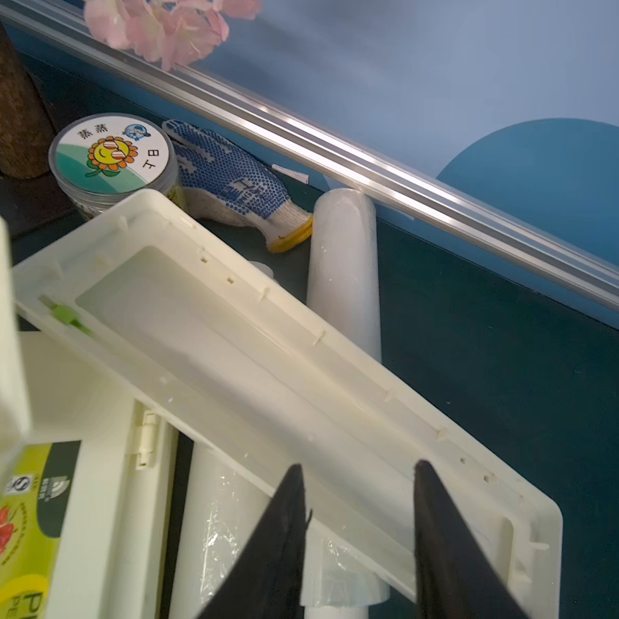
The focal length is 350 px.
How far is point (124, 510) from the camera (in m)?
0.178
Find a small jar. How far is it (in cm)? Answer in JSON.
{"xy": [112, 158], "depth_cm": 26.7}
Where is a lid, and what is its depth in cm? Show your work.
Position in the image: (150, 297)
Edge pixels: (65, 236), (557, 594)
Size in the image = sqrt((557 - 65)^2 + (594 - 236)^2) = 608 px
Real size ≈ 36.3 cm
Depth = focal length * real size / size in the image = 350 * 36.3 / 608 = 20.9 cm
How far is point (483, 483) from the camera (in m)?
0.251
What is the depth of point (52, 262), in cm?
18.3
